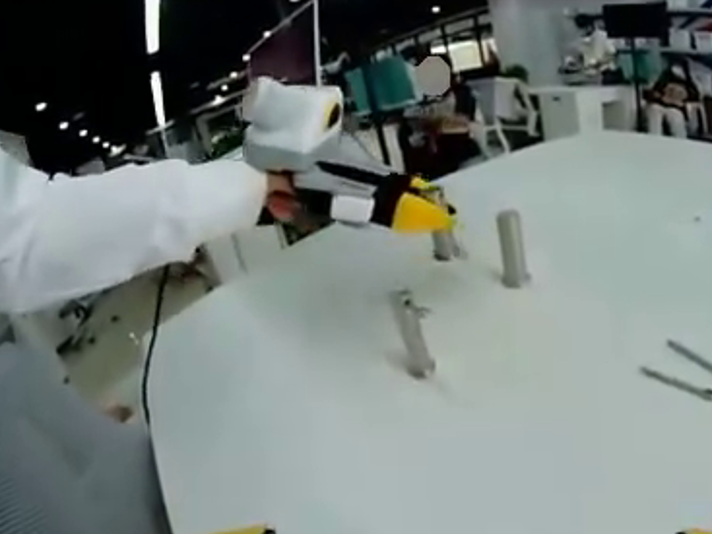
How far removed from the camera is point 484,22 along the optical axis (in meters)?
4.818

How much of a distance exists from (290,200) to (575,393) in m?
0.264

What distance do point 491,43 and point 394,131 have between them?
382.5cm

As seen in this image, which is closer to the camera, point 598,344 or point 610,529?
point 610,529

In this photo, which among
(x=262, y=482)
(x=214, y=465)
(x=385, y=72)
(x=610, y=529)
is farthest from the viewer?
(x=385, y=72)

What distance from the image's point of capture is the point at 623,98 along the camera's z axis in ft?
9.864

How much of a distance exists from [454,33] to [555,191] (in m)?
5.590

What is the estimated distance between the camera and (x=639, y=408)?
0.178 metres

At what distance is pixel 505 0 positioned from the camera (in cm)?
449.3

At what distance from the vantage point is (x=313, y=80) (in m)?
0.721

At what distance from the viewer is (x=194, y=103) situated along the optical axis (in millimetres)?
4578

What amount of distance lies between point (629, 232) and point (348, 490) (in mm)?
381

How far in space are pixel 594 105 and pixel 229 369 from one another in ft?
11.769

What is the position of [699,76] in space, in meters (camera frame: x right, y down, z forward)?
(3.726, -2.596, 3.238)

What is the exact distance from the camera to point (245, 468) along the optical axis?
0.244 meters

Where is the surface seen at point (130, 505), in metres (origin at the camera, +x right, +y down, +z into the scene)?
(-0.179, 0.157, 0.233)

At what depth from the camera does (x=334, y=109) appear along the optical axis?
1.061 feet

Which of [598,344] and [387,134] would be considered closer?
[598,344]

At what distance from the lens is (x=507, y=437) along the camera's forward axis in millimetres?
197

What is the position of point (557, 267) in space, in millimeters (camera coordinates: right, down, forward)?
(184, -5, 347)

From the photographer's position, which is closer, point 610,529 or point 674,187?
point 610,529

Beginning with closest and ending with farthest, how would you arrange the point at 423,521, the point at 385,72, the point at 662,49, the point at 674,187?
the point at 423,521 → the point at 674,187 → the point at 385,72 → the point at 662,49

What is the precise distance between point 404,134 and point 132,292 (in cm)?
329.3
